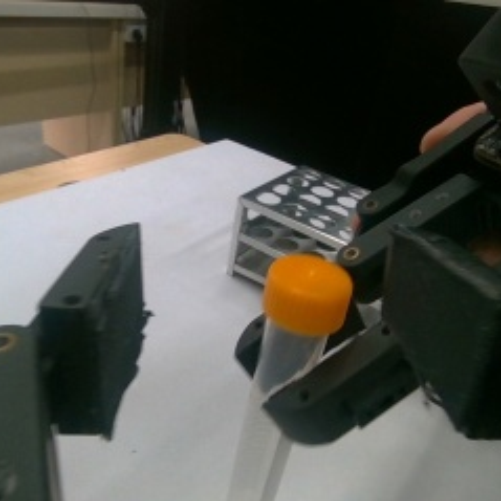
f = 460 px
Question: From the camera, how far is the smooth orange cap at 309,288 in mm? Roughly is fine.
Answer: 105 mm

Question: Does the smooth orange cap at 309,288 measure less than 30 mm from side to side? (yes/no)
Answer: yes

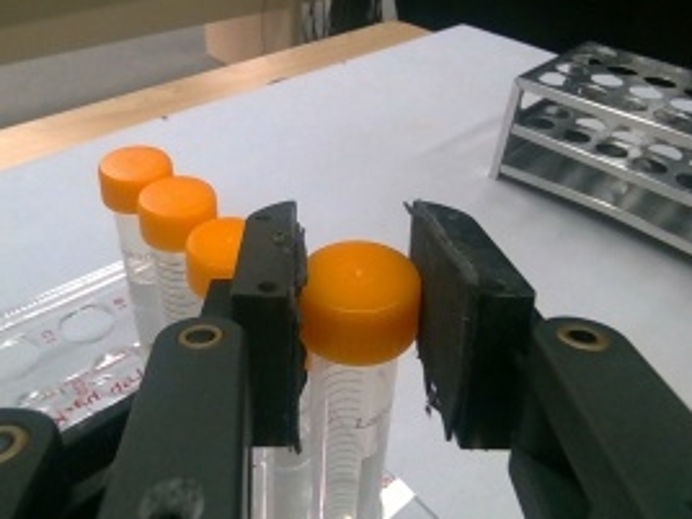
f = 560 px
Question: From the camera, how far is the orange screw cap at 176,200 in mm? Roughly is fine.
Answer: 145 mm

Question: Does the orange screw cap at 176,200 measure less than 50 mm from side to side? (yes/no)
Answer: yes

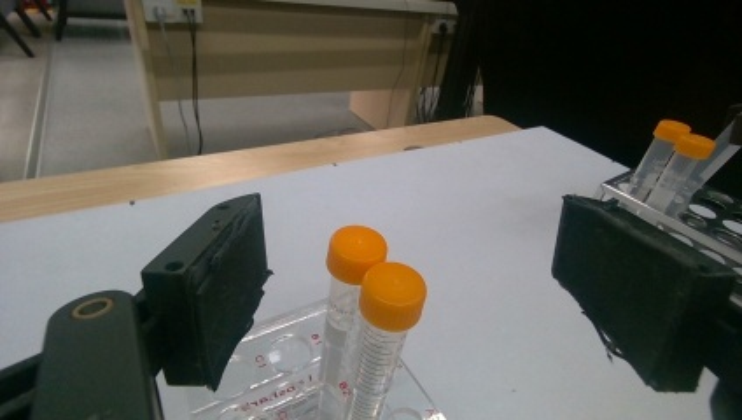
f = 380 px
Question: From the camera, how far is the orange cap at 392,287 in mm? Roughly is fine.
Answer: 119 mm

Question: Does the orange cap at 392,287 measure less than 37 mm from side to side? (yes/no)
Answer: yes

